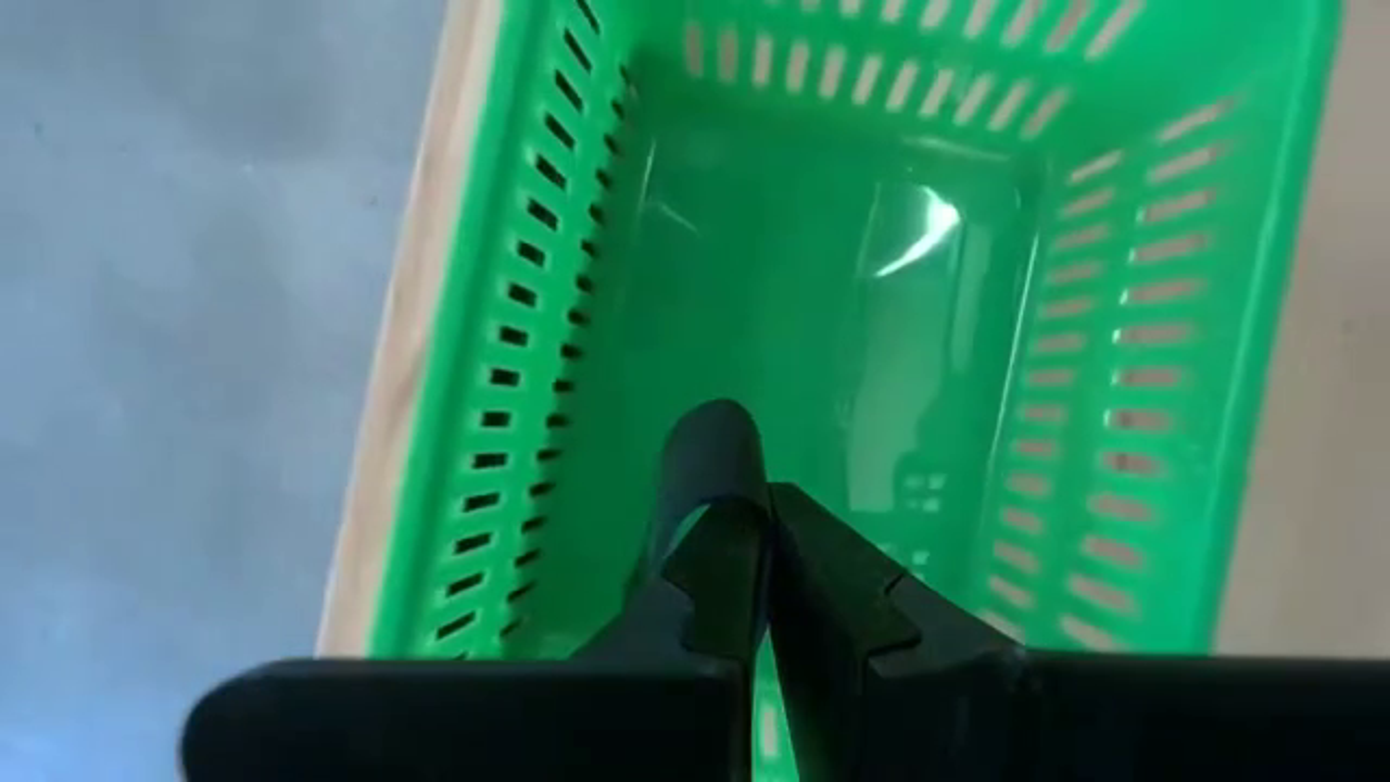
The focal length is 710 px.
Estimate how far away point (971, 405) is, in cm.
14.5
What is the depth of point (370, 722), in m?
0.035
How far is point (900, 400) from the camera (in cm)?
14.6
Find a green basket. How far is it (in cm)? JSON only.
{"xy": [900, 218], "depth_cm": 14.6}
